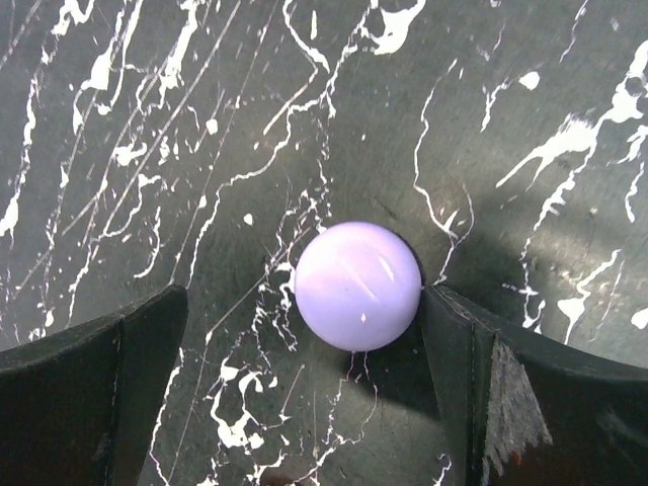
To grasp the round lavender case at (x=357, y=286), the gripper must open about 1.9 in.
Relative to the camera, the round lavender case at (x=357, y=286) sits at a depth of 5.7 in.
